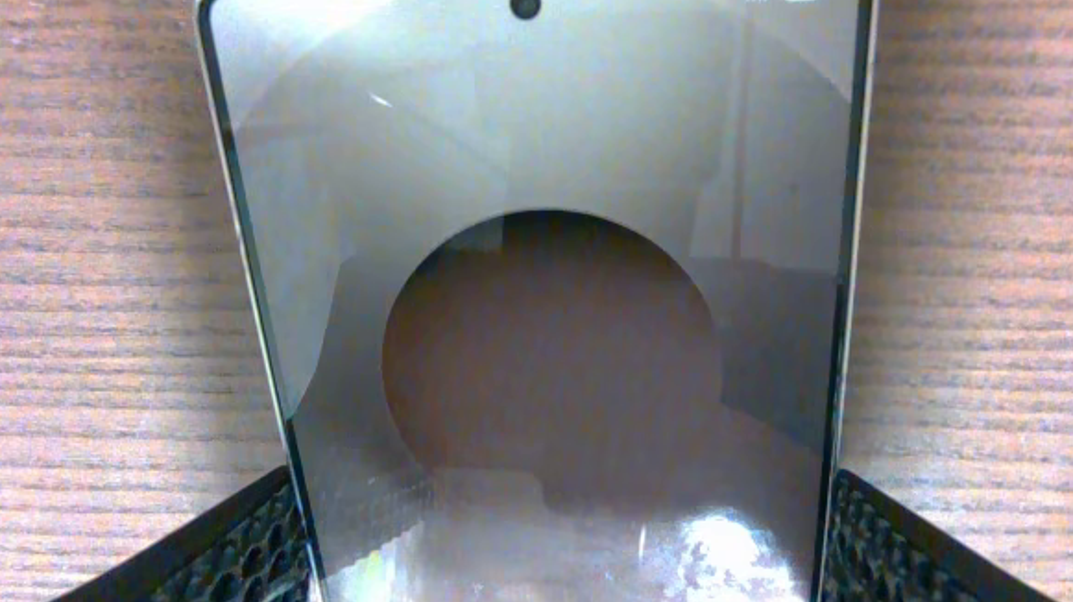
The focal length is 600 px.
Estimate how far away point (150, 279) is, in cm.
8.7
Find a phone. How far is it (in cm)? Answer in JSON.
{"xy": [540, 143], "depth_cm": 7.6}
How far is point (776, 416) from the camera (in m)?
0.087
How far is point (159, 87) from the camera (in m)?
0.079
